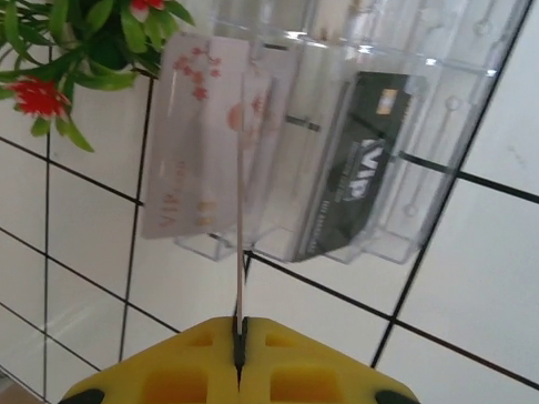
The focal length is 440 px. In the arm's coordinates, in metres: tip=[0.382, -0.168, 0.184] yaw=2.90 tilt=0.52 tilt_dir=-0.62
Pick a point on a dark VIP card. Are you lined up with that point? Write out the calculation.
Dark VIP card: at (353, 174)
Going straight down, the gripper lands at: (371, 185)
Offset right in the image ≈ -0.006 m
Offset up in the image ≈ 0.007 m
Image right, in the arm's axes = (cos(yaw), sin(yaw)) = (cos(2.90), sin(2.90)) = (-0.971, 0.239)
Image up, in the arm's axes = (-sin(yaw), cos(yaw)) = (-0.239, -0.971)
Move = offset right × image right + offset up × image up = -0.006 × (-0.971, 0.239) + 0.007 × (-0.239, -0.971) = (0.004, -0.008) m
Target = tip + move = (0.382, -0.168) + (0.004, -0.008) = (0.386, -0.176) m
Distance to move = √(0.004² + (-0.008)²) = 0.009 m
Lined up (within 0.02 m)? 0.009 < 0.02, so yes
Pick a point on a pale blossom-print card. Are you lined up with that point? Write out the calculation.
Pale blossom-print card: at (199, 150)
Going straight down, the gripper lands at: (371, 185)
Offset right in the image ≈ -0.058 m
Offset up in the image ≈ 0.022 m
Image right, in the arm's axes = (cos(yaw), sin(yaw)) = (cos(2.90), sin(2.90)) = (-0.971, 0.239)
Image up, in the arm's axes = (-sin(yaw), cos(yaw)) = (-0.239, -0.971)
Move = offset right × image right + offset up × image up = -0.058 × (-0.971, 0.239) + 0.022 × (-0.239, -0.971) = (0.051, -0.035) m
Target = tip + move = (0.382, -0.168) + (0.051, -0.035) = (0.433, -0.203) m
Distance to move = √(0.051² + (-0.035)²) = 0.062 m
Lined up (within 0.02 m)? 0.062 ≥ 0.02, so no
